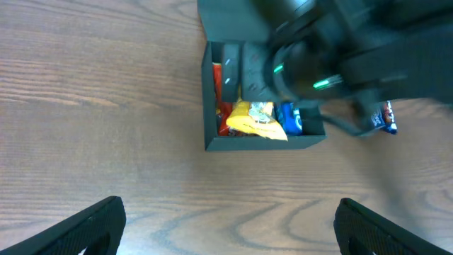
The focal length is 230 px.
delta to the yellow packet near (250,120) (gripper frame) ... 3.4 cm right, then 6.9 cm down, then 24.5 cm forward
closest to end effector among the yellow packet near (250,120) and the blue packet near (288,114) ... yellow packet
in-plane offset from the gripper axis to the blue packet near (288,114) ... 11.3 cm right, then 9.6 cm down
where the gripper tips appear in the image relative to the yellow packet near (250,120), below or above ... below
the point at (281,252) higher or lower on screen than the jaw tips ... lower
